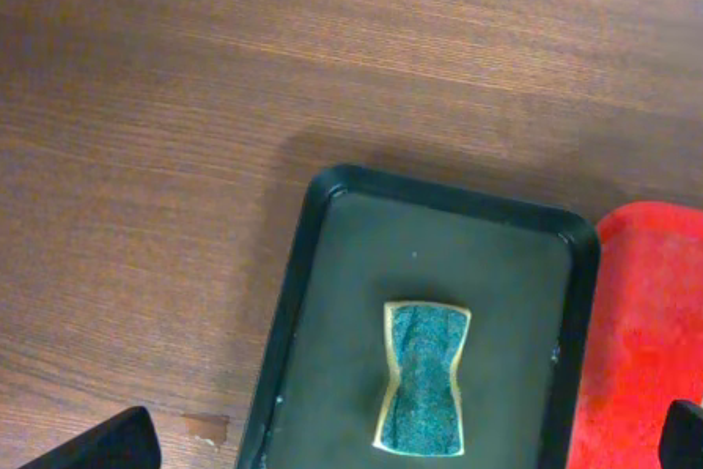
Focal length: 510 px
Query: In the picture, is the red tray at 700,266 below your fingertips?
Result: No
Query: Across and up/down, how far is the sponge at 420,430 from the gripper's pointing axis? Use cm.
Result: Right: 0.5cm, down: 15.9cm
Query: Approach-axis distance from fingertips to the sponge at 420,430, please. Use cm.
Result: Roughly 15.7cm
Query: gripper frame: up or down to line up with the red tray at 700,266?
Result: Down
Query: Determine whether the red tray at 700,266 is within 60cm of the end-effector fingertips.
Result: Yes
